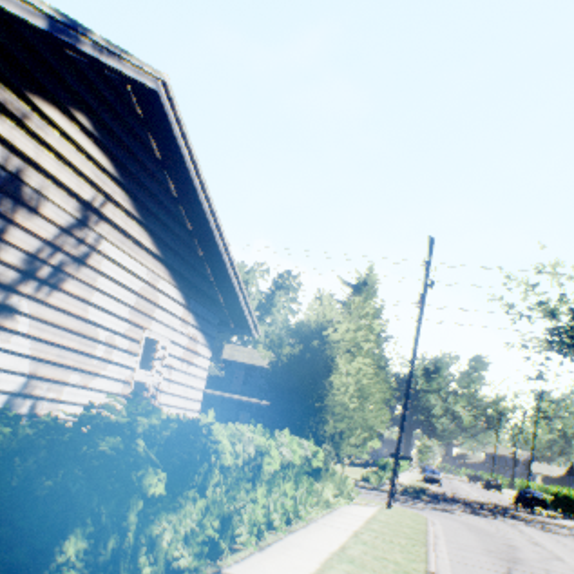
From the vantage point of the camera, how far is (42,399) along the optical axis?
23.1 ft

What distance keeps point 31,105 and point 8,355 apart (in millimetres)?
2806

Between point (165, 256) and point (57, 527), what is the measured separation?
5.83 m

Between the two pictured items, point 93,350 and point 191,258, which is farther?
point 191,258

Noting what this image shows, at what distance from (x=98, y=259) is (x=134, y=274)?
1022 millimetres

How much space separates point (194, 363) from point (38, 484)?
7.27 metres

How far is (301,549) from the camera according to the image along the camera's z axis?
11.4 metres

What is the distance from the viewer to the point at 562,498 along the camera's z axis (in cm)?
5606

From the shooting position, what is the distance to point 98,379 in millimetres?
8220

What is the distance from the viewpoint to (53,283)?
7.08 m

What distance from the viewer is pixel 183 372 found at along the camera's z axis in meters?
11.0

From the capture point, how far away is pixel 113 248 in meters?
8.31

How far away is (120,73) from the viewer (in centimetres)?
735

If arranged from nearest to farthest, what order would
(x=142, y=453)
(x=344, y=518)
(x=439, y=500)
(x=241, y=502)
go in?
(x=142, y=453)
(x=241, y=502)
(x=344, y=518)
(x=439, y=500)

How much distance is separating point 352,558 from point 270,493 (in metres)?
2.22

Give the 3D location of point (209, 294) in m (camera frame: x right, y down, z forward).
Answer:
(-1.64, 0.19, 11.85)

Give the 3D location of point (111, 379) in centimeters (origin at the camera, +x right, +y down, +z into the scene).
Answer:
(-270, 143, 855)

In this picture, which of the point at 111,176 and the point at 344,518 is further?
the point at 344,518

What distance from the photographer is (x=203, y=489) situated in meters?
8.73

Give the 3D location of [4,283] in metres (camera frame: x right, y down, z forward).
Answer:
(-3.16, -0.02, 6.27)

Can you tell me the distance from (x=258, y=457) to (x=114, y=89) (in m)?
6.19

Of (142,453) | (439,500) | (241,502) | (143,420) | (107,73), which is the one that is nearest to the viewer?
(142,453)
